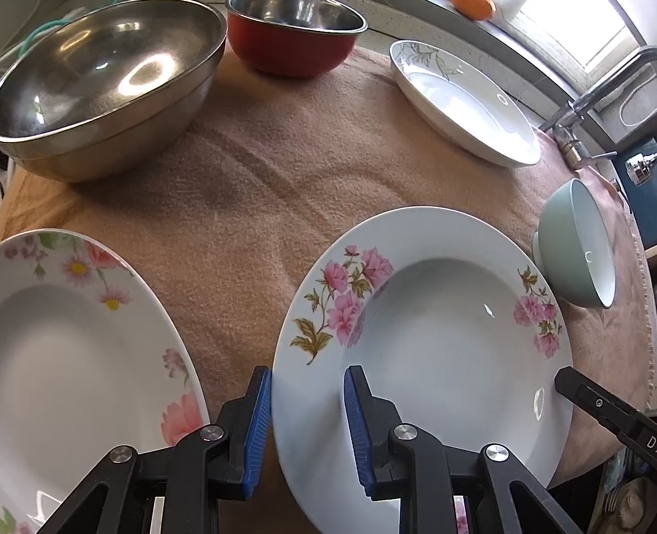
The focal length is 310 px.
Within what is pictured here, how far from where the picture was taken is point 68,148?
0.085 metres

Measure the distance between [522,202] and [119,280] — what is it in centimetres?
30.6

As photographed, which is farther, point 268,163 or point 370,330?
point 268,163

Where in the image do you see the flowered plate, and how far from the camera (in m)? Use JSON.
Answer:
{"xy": [424, 363], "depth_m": 0.154}

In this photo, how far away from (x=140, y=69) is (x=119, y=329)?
0.527ft

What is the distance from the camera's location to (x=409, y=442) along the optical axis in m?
0.070

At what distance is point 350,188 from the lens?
187mm

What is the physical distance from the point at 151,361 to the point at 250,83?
0.201 m

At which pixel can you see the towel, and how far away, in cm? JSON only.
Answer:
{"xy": [235, 199], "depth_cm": 16.3}

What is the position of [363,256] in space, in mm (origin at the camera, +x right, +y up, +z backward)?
(16, 5, -144)

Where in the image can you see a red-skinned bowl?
(295, 29)

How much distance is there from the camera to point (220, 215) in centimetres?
15.8

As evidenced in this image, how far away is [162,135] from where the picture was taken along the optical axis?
0.414 feet

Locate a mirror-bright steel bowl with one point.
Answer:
(100, 89)

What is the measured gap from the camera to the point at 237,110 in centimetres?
18.4

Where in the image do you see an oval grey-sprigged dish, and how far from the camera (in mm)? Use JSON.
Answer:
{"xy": [464, 101], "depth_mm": 281}

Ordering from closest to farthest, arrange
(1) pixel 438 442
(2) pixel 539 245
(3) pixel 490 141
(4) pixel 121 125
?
(1) pixel 438 442 → (4) pixel 121 125 → (2) pixel 539 245 → (3) pixel 490 141

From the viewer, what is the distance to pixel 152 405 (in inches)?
4.10

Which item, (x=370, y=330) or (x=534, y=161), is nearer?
(x=370, y=330)

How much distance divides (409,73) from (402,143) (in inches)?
4.65

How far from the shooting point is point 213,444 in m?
0.067

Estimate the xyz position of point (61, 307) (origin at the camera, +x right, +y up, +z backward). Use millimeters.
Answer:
(-129, -16, -106)
